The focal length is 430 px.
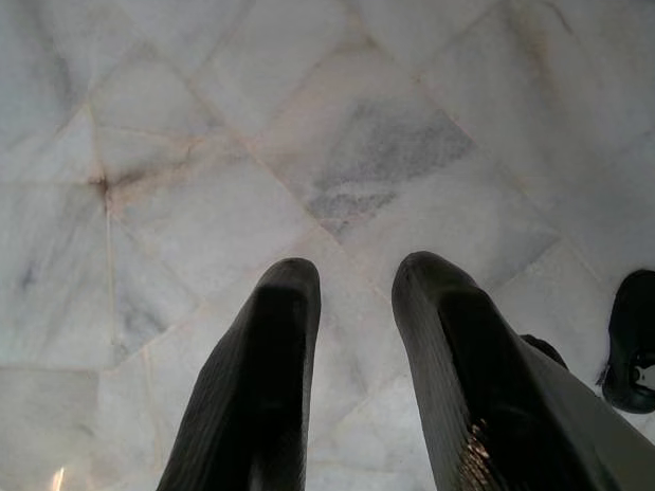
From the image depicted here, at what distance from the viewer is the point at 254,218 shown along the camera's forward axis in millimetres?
684

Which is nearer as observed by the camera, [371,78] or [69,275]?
[371,78]

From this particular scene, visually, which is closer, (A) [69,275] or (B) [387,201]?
(B) [387,201]

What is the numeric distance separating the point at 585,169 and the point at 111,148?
74.0cm

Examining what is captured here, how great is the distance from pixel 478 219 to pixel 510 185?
0.07 meters

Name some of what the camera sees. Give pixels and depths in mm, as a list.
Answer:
- pale tiled floor [304,129]: 667 mm

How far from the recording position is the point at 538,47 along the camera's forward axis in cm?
61.7

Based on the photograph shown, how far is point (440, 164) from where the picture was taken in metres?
0.64

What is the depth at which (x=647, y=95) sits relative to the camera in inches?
23.50

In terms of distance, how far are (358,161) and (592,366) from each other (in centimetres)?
45.0

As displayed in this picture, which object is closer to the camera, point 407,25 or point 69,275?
point 407,25

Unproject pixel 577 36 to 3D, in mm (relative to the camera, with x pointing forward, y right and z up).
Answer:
(610, 355, 298)

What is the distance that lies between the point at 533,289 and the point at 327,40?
1.584 feet

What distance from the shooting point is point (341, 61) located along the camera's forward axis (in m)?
0.66

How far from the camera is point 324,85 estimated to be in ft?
2.17

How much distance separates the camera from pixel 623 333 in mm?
607

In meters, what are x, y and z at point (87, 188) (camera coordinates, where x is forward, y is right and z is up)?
(0.732, -0.408, 0.096)

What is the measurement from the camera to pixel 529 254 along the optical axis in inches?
24.63
